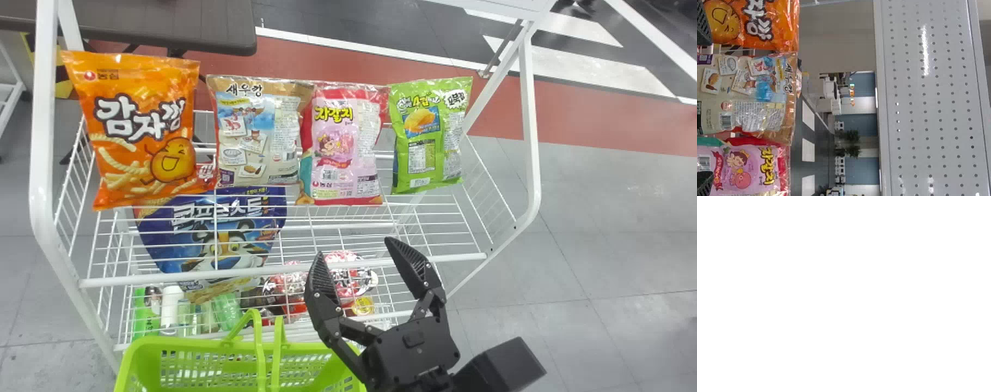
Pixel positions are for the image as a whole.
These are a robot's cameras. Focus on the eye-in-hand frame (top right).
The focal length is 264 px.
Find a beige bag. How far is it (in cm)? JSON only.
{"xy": [740, 92], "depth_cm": 43.4}
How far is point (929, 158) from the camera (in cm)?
45.2
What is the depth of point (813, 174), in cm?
731.6
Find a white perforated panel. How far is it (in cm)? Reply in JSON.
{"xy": [932, 115], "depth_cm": 46.5}
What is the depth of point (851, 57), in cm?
216.5
